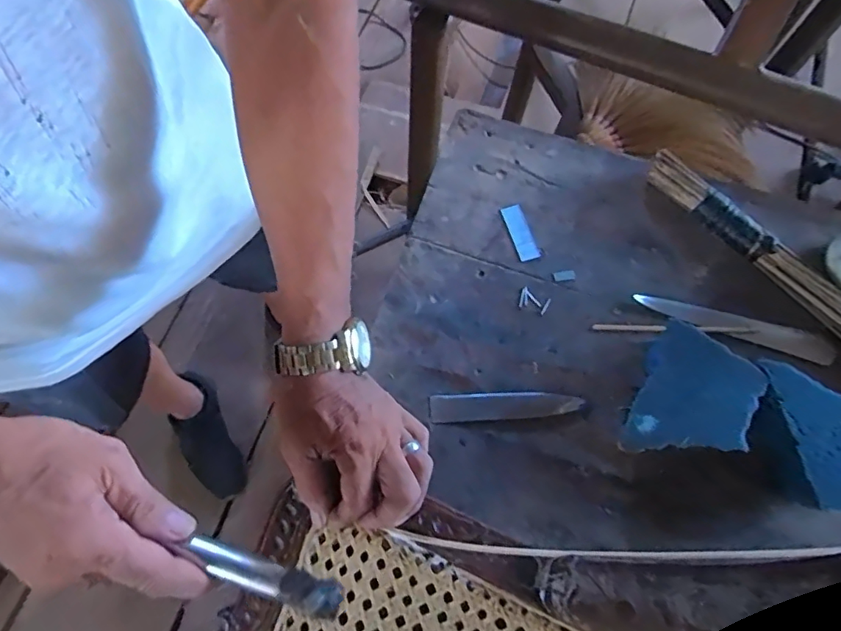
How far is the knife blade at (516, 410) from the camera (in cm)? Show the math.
Opposite edges: (428, 409), (585, 403)
Real span ≈ 14.0 cm
Span in the image = √((585 − 428)² + (409 − 403)²) = 157 px
Focal length ≈ 520 px
Depth = focal length × real span / span in the image = 520 × 14.0 / 157 = 46.4 cm
